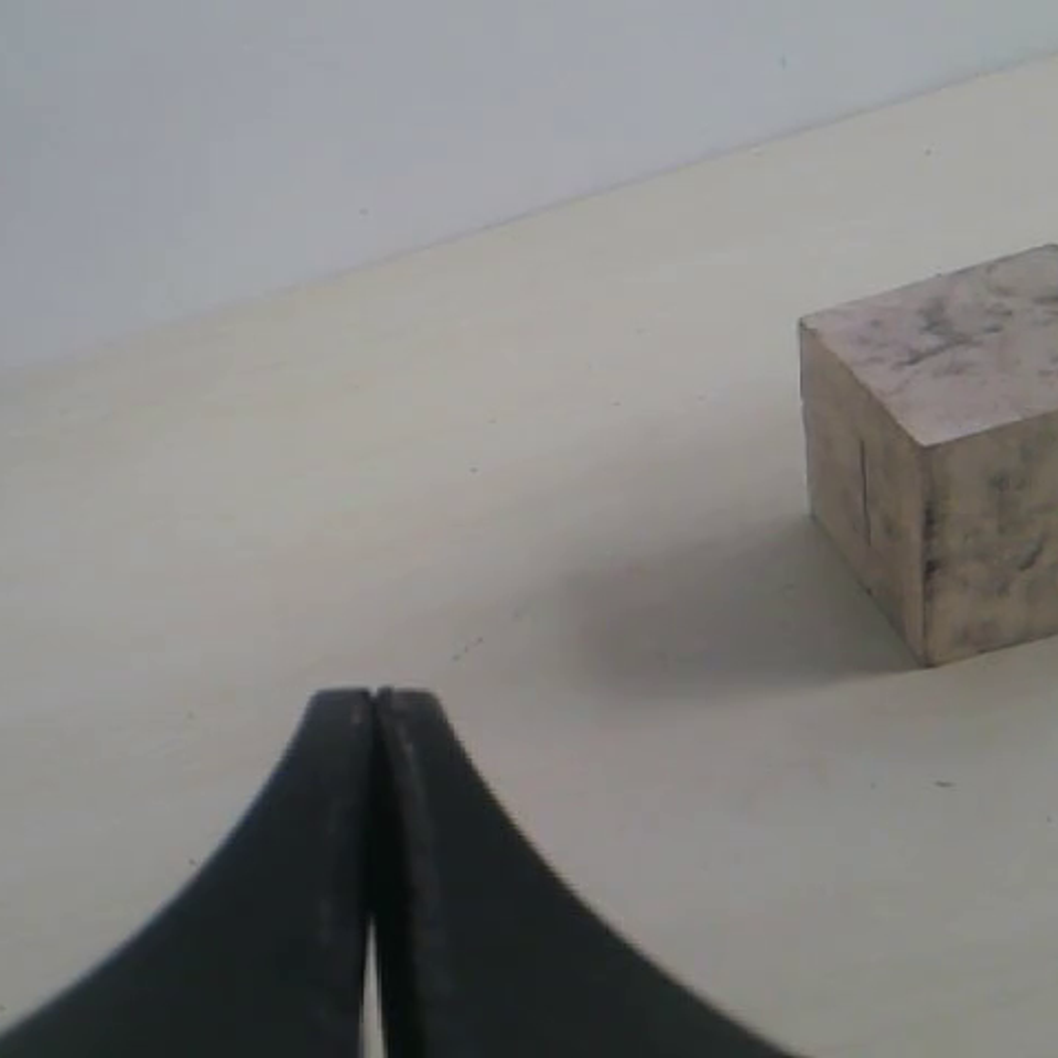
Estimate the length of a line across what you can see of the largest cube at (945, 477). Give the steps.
Real span: about 10.9 cm
Endpoints: (939, 277), (951, 661)
Span in pixels = sqrt((951 - 939)^2 + (661 - 277)^2) = 384 px
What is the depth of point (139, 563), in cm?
48.3
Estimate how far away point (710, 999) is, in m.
0.258
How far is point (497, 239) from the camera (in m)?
0.643
